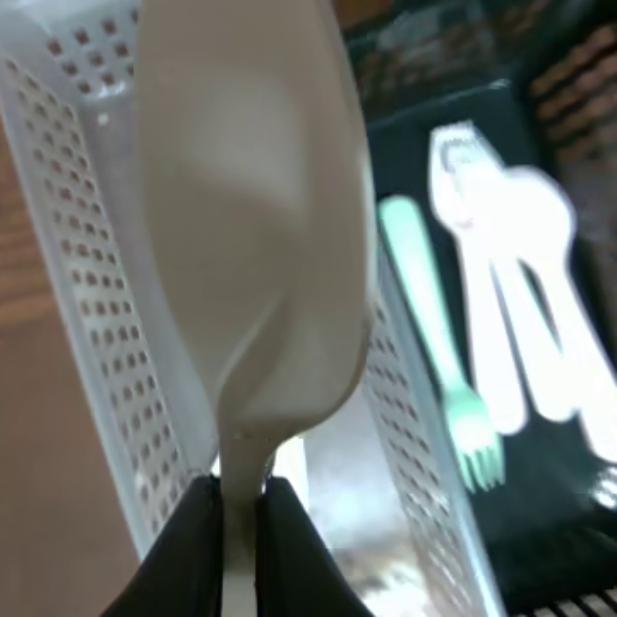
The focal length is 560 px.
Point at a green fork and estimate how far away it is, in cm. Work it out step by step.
Location: (475, 437)
Edge pixels: (396, 197), (491, 487)
Size in pixels = sqrt((491 - 396)^2 + (487 - 197)^2) = 305 px
Actual size: about 15.9 cm
Distance from the camera = focal length * actual size / size in pixels = 560 * 15.9 / 305 = 29.2 cm
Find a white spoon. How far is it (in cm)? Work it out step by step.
Location: (540, 221)
Edge pixels: (520, 168), (609, 462)
Size in pixels = sqrt((609 - 520)^2 + (462 - 168)^2) = 307 px
Actual size: about 15.7 cm
Distance from the camera = focal length * actual size / size in pixels = 560 * 15.7 / 307 = 28.6 cm
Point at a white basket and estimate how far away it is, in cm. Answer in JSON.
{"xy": [55, 43], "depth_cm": 24.8}
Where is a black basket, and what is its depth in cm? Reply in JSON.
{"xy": [540, 67], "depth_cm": 26.4}
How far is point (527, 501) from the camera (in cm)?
29.0
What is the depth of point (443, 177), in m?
0.286
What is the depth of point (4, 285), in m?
0.310
